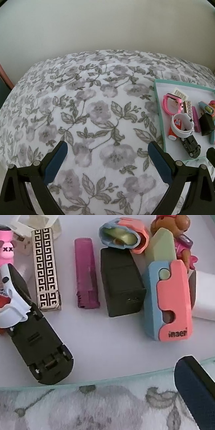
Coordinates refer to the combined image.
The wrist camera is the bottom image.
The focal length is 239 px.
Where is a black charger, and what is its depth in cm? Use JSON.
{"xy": [122, 287], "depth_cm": 18.5}
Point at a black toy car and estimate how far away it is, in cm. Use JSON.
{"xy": [41, 349], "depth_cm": 18.2}
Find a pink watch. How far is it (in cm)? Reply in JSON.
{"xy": [1, 248], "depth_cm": 20.9}
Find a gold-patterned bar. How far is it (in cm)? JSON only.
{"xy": [46, 275], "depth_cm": 21.6}
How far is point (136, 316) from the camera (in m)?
0.21
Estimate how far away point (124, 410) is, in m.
0.18
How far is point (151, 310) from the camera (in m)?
0.19
